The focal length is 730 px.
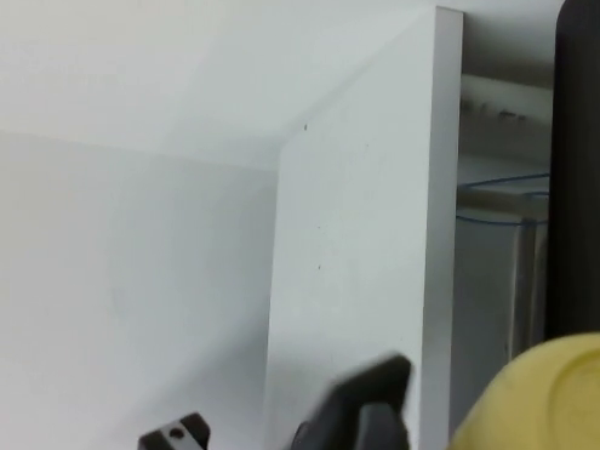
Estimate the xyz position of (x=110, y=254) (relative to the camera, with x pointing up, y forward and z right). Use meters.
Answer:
(-0.038, 0.957, -0.246)

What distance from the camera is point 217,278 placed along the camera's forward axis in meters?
1.021

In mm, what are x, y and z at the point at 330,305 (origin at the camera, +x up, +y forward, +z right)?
(-87, 792, 33)

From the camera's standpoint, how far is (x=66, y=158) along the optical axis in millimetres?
944

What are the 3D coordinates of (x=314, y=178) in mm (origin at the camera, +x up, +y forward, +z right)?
(55, 879, 17)

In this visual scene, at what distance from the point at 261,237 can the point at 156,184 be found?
16.5cm

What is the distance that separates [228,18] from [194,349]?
492 mm

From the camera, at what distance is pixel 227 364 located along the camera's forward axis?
1.012m

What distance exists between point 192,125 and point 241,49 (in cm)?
21.2

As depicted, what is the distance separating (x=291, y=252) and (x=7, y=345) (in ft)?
1.192

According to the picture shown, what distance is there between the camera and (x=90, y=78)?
0.780m

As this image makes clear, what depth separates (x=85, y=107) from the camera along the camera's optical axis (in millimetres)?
851

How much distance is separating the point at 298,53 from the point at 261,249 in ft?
1.287

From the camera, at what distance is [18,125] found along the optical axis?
0.903 m

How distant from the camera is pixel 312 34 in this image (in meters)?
0.683

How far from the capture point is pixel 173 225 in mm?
1002

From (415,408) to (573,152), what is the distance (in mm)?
242

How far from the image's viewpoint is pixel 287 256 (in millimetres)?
950

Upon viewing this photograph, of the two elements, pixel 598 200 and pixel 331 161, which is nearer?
pixel 598 200

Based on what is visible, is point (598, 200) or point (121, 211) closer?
point (598, 200)

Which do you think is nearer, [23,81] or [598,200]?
[598,200]
